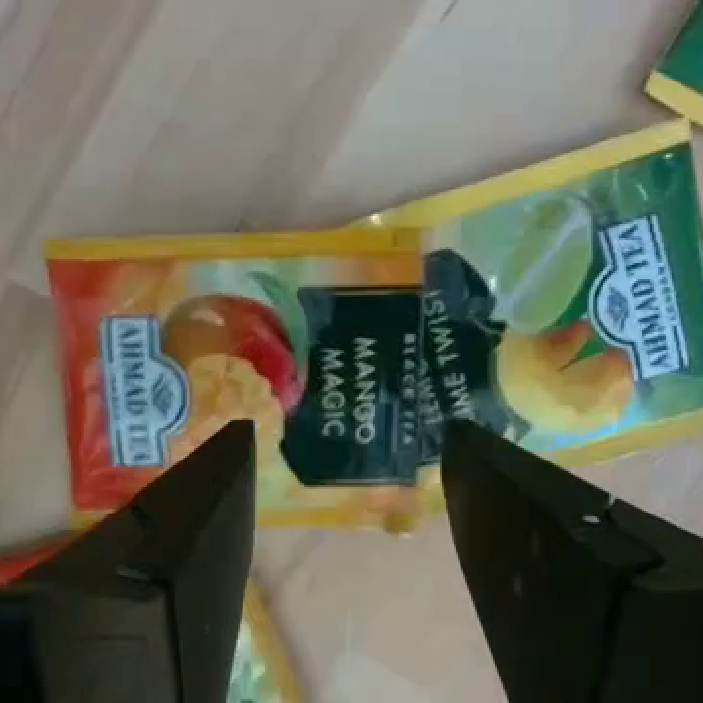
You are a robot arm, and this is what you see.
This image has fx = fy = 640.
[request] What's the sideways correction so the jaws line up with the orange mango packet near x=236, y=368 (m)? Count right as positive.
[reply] -0.024
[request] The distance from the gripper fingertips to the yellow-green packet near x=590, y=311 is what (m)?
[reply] 0.058
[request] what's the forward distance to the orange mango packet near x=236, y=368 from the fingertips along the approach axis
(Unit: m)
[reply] 0.025
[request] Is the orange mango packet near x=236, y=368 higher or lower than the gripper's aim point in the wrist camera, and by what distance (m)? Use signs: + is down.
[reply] -0.006
